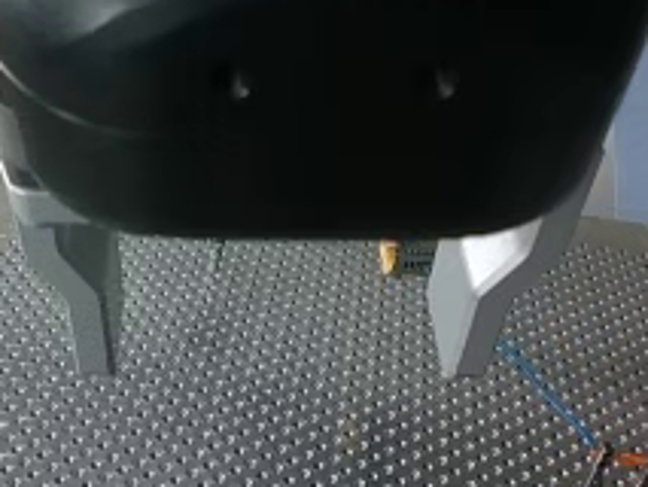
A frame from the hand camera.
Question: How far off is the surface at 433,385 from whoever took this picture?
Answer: The surface at 433,385 sits about 30.7 in away.

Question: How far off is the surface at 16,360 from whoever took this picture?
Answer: The surface at 16,360 sits about 28.6 in away.

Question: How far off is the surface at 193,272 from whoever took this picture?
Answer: The surface at 193,272 sits about 34.2 in away.

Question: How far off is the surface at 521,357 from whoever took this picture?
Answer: The surface at 521,357 sits about 31.3 in away.

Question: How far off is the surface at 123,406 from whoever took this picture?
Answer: The surface at 123,406 sits about 27.6 in away.

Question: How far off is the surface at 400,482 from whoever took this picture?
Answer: The surface at 400,482 sits about 26.7 in away.

